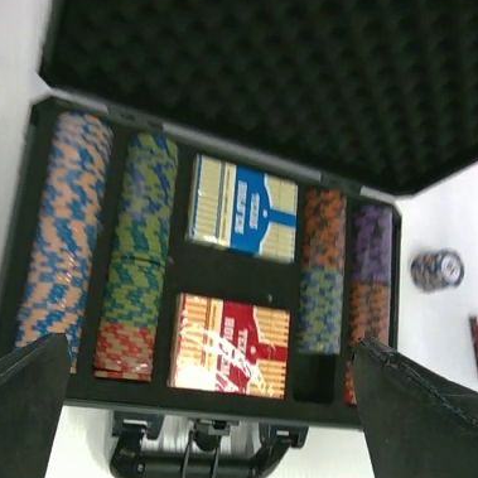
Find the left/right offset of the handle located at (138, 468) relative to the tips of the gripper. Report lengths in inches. 2.0 in left
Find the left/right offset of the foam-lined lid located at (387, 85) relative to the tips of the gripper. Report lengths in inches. 5.0 in right
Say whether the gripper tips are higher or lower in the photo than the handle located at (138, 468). higher
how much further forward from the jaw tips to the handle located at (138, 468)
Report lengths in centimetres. ~4.7 cm
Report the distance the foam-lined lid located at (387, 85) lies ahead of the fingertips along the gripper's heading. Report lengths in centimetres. ~25.2 cm
